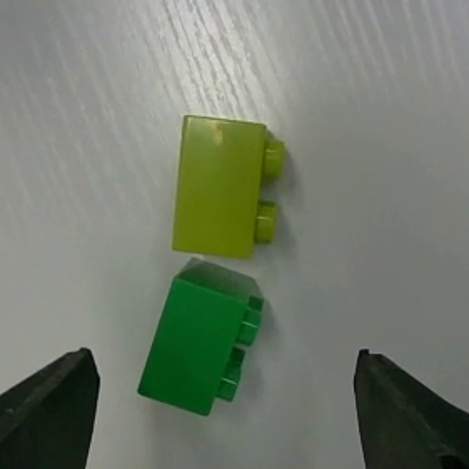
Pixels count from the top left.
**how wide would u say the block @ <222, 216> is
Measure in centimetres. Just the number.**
1.9

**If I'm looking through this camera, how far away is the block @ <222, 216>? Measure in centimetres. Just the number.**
15.5

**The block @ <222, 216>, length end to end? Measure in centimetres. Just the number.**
3.1

